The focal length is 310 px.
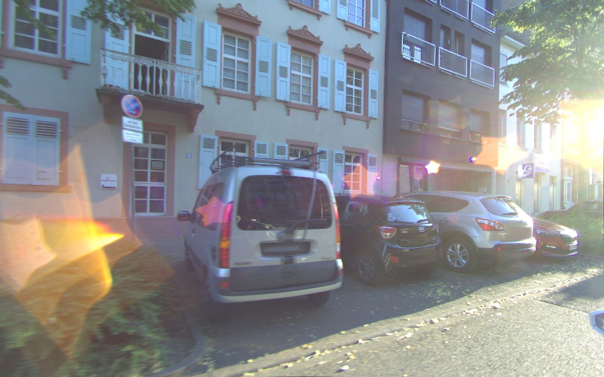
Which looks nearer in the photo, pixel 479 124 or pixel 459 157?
pixel 459 157

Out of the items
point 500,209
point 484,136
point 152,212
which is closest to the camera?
point 500,209

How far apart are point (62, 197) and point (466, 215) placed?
944 centimetres

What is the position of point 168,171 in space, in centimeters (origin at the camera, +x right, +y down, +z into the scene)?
(-396, -54, 902)

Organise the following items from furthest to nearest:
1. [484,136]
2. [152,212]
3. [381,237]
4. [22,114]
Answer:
1. [484,136]
2. [152,212]
3. [22,114]
4. [381,237]

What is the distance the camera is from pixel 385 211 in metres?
5.21

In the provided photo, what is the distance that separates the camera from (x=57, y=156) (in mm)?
7723

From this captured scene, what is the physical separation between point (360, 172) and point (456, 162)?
637 centimetres

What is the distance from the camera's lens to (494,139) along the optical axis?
684 inches

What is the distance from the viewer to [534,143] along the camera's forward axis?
66.9 feet

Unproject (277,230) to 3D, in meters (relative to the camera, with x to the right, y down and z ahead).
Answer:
(-0.29, 0.42, 3.38)

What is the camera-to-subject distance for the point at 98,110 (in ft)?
26.8

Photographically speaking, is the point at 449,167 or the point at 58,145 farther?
the point at 449,167

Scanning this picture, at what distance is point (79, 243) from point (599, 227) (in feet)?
39.7

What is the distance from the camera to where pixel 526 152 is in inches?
772

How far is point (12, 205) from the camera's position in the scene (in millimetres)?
7320

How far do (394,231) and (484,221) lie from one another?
1914 millimetres

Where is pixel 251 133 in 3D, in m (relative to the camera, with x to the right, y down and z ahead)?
(-1.76, -1.83, 10.27)

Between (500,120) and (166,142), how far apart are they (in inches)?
727

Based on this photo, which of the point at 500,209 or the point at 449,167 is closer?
the point at 500,209

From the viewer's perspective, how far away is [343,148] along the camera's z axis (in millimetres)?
12230

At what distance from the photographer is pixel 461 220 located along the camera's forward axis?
619 centimetres

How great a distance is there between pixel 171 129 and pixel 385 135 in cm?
842
